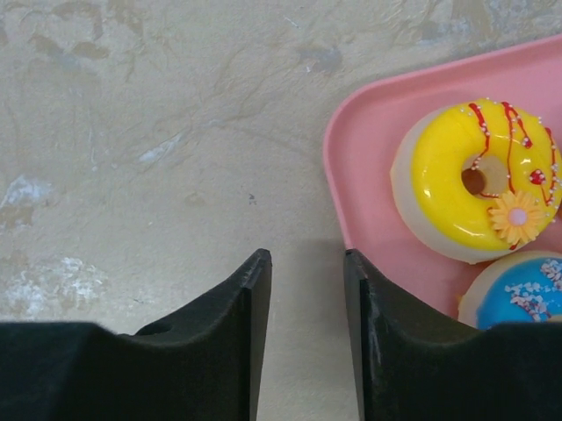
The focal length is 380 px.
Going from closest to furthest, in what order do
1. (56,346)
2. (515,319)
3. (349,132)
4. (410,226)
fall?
(56,346), (515,319), (410,226), (349,132)

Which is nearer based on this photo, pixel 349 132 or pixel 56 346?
pixel 56 346

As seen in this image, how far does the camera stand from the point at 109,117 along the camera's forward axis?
19.8 centimetres

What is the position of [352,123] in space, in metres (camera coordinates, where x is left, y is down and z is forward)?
(-0.034, -0.042, 0.181)

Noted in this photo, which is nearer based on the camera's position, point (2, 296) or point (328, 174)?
point (328, 174)

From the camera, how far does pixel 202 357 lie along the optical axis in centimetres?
6.1

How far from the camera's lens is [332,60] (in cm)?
18.9

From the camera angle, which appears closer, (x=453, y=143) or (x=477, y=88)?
(x=453, y=143)

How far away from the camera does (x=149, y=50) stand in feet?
0.656

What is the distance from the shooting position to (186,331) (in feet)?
0.239

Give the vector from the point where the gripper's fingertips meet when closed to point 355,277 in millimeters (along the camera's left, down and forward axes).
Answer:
(-13, 3, -32)

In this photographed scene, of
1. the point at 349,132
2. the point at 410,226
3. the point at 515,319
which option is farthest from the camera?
the point at 349,132

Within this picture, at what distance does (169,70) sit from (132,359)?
0.180m

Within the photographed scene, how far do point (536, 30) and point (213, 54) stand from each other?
0.162 meters

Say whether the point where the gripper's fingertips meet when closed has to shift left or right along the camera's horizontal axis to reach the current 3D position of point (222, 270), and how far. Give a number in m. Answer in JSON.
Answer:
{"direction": "left", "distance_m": 0.037}

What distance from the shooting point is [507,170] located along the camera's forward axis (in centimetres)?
14.3

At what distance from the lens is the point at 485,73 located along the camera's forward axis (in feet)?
0.582

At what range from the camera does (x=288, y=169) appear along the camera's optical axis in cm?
18.4

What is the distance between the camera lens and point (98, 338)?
1.53 inches

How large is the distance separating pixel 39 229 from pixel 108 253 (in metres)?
0.037

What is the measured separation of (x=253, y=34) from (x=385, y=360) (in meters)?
0.174

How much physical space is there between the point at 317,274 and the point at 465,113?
94 mm

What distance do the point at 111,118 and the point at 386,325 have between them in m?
0.176

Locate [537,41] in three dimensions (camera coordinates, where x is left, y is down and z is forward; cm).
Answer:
(-12.1, -8.0, 17.1)

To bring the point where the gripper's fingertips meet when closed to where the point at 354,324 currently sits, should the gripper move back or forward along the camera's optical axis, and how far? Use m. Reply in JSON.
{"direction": "back", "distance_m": 0.025}

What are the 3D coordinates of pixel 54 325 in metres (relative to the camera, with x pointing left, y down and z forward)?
(0.021, 0.011, 0.037)

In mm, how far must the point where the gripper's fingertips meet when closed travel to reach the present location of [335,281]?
34
